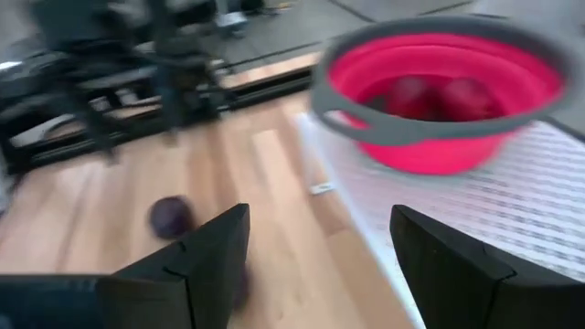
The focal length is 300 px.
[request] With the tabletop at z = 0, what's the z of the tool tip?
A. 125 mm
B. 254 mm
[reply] B
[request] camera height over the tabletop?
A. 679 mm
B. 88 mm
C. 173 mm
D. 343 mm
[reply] D
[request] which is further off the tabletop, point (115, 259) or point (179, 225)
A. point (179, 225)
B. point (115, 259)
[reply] A
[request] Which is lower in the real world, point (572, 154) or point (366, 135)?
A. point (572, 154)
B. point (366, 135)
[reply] A
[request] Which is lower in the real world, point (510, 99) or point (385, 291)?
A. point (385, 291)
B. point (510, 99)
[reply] A
